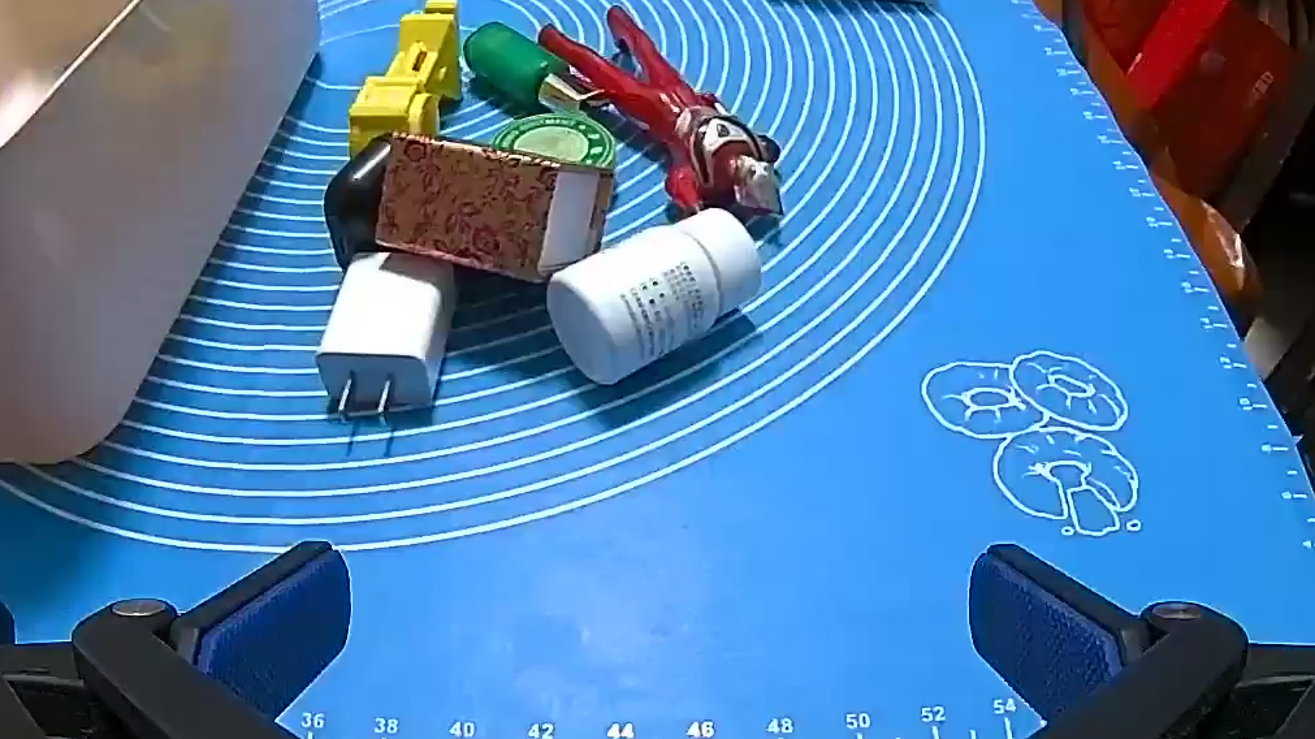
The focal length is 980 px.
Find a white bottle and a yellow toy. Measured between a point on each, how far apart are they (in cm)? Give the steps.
White bottle: pixel (640, 299), depth ≈ 27.6 cm
Yellow toy: pixel (402, 99), depth ≈ 33.2 cm
Gap across the image ≈ 11.5 cm
Depth gap = 33.2 - 27.6 = 5.6 cm
Distance = sqrt(gap across the image^2 + depth gap^2) = sqrt(11.5^2 + 5.6^2) = 12.8 cm
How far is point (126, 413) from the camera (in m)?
0.280
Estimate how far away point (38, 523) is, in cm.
24.8
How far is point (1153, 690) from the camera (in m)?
0.072
